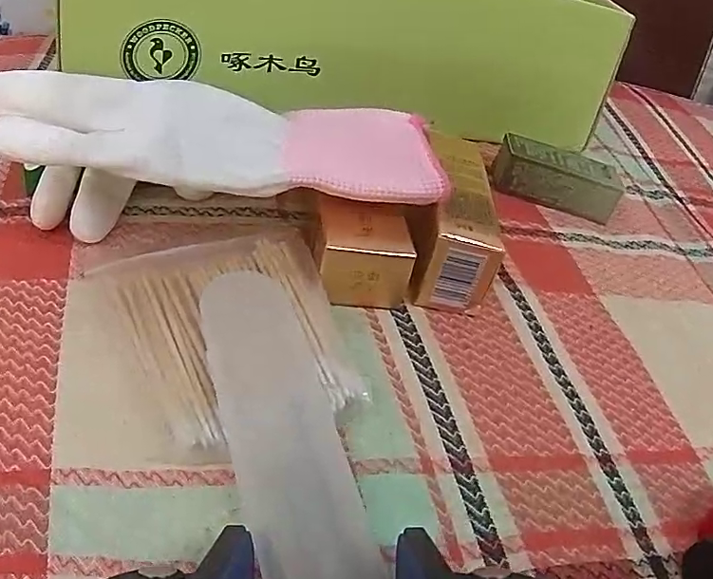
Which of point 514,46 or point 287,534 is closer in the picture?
point 287,534

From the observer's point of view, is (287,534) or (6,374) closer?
(287,534)

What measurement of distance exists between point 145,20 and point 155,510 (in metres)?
0.22

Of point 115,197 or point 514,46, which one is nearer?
point 115,197

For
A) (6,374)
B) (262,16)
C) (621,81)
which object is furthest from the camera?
(621,81)

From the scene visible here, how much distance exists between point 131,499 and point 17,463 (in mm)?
34

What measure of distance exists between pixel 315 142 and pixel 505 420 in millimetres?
115

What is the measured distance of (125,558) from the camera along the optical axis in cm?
15.2

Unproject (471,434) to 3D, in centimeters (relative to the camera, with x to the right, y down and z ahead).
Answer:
(3.5, 4.3, 20.7)

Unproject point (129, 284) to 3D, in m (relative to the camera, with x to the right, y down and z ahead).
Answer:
(-0.076, -0.003, 0.230)

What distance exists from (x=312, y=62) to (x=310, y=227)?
0.11m

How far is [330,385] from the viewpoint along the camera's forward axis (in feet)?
0.68

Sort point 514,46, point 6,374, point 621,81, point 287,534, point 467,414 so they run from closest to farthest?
point 287,534 < point 6,374 < point 467,414 < point 514,46 < point 621,81

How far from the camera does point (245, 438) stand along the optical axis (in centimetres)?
17.8

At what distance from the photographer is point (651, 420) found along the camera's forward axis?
230 mm

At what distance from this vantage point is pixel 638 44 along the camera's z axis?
528 mm

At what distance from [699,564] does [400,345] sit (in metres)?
0.12

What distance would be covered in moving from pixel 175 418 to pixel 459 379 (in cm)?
9.1

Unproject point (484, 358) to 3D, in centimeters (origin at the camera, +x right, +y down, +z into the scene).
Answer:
(4.3, 2.3, 23.5)

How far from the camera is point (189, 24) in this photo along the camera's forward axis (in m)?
0.29

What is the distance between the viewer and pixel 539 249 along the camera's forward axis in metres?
0.30

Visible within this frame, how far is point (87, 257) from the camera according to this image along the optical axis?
0.24 meters

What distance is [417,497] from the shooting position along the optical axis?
18.3 centimetres
